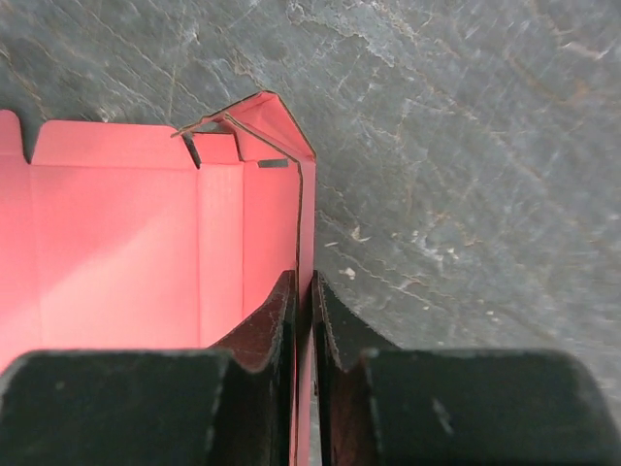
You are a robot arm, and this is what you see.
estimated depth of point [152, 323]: 20.7 centimetres.
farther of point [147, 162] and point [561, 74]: Point [561, 74].
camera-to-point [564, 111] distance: 27.0 centimetres.
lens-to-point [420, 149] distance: 24.2 centimetres.
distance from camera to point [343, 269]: 23.8 centimetres.
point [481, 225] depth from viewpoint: 26.3 centimetres.
